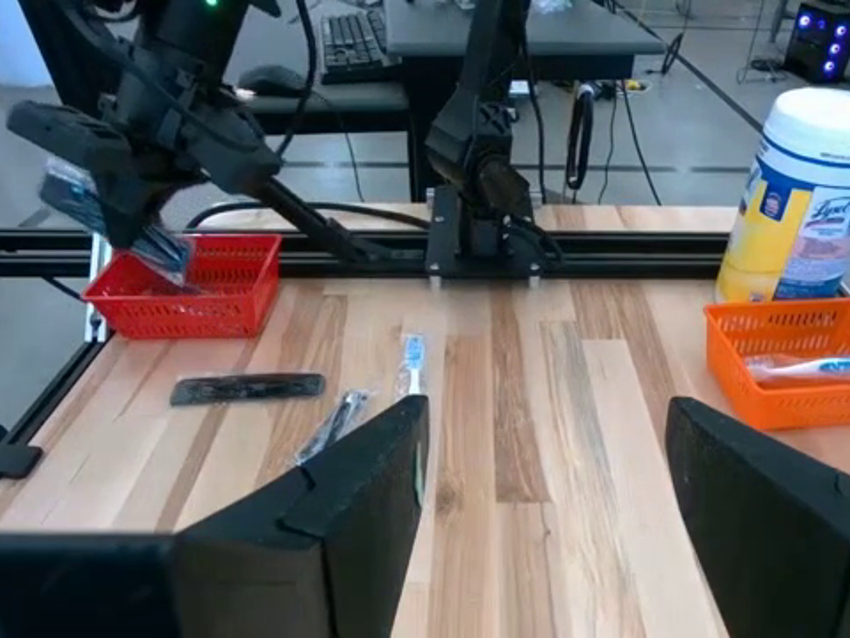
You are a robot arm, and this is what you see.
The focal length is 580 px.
The side-to-side move that centers the gripper on the packet at (69, 188) is 31.3 cm left.
The approach depth from the fingertips to the packet at (69, 188) is about 31.6 cm.
According to the wrist camera, the packet at (69, 188) sits relative to the claw's center line at 0.1 cm up.
